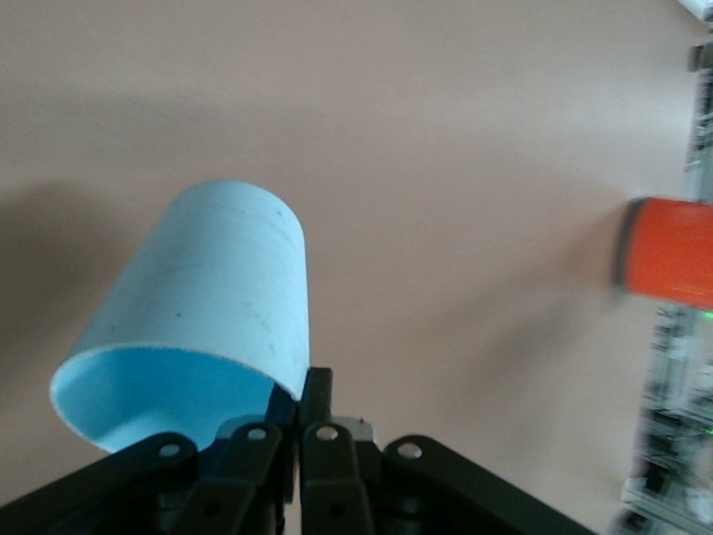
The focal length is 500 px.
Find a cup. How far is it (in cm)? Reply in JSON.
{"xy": [208, 308], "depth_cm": 13.0}
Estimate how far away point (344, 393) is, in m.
0.393
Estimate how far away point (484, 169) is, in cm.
49.4
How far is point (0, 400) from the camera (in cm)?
22.1
